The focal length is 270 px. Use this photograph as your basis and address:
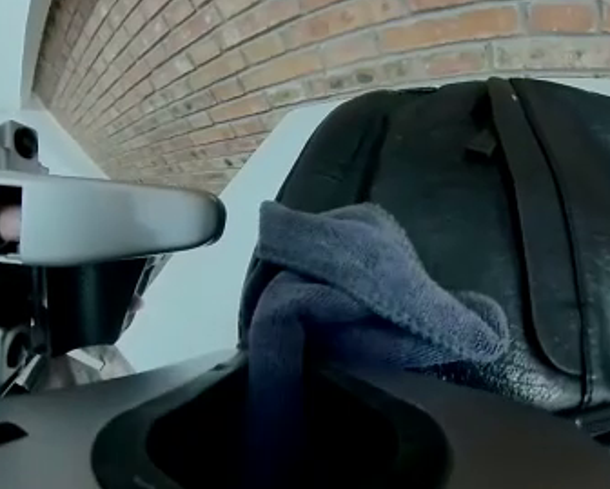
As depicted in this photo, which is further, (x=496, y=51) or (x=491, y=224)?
(x=496, y=51)

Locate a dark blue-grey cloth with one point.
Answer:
[367,275]

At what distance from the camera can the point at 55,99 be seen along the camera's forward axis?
3.732 feet

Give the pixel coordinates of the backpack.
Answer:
(561,200)

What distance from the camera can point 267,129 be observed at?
2.334 ft

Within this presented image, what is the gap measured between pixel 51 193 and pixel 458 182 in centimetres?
17.9

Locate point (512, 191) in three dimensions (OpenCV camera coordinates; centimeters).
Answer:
(10.5, -2.4, 12.0)

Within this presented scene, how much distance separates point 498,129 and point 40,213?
0.225 metres

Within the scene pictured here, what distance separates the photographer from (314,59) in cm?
48.5

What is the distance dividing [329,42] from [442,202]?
1.577ft

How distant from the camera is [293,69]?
0.525m

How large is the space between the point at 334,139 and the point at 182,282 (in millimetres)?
305

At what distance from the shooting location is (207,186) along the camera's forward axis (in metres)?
1.147

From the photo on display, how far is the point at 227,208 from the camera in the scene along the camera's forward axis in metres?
0.449

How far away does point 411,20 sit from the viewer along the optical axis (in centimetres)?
35.7

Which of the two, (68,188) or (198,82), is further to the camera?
(198,82)

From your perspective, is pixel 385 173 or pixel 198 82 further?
pixel 198 82

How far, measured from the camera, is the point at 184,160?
3.441 ft

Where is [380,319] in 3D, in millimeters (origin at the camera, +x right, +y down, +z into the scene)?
(30, 30, 108)
